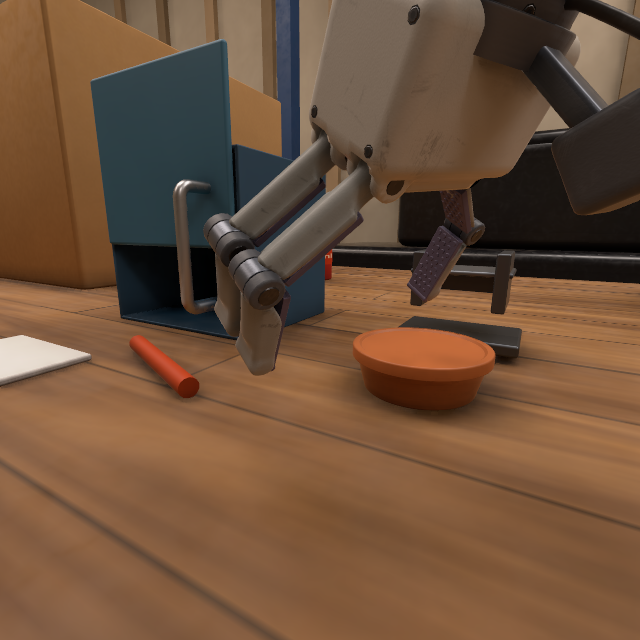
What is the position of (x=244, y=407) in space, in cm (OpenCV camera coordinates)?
(-5.2, 6.1, 25.9)

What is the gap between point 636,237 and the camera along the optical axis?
4.717 feet

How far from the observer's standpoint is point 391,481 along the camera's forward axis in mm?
184

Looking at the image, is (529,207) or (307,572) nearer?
(307,572)

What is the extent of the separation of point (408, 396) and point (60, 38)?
84.8cm

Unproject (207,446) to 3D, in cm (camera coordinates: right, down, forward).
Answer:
(-6.4, 7.2, 21.2)

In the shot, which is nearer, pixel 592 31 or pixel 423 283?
pixel 423 283

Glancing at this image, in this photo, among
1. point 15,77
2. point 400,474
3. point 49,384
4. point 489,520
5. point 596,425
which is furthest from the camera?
point 15,77

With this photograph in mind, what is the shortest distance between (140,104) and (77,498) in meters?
0.397

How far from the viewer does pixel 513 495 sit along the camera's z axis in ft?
0.572

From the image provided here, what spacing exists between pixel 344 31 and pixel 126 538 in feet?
0.657

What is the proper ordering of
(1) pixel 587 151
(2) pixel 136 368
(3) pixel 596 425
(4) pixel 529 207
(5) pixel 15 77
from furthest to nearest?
(4) pixel 529 207 → (5) pixel 15 77 → (2) pixel 136 368 → (3) pixel 596 425 → (1) pixel 587 151

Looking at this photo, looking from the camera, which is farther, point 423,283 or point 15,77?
point 15,77

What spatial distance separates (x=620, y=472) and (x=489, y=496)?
7.8 cm

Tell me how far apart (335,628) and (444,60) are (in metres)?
0.170

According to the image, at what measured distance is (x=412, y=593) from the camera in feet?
0.416

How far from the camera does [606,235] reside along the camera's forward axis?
148.1 cm

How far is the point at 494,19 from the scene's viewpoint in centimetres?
10.2

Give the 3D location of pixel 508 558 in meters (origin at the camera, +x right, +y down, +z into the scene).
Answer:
(0.071, 0.090, 0.141)

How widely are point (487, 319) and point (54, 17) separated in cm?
87.1

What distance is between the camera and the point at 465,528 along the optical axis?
0.155 metres

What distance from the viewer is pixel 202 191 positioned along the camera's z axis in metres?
0.369

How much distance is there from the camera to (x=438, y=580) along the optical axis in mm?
132
